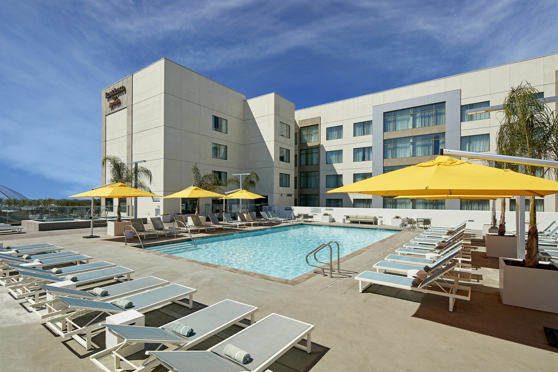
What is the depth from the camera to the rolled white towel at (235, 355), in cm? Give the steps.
Opposite edges: (224, 347), (249, 360)
Actual size across the view ≈ 27.3 cm
Apparent size = √((249 - 224)² + (360 - 347)²) = 28 px
Focal length ≈ 270 px
Depth = focal length × actual size / apparent size = 270 × 27.3 / 28 = 263.2 cm
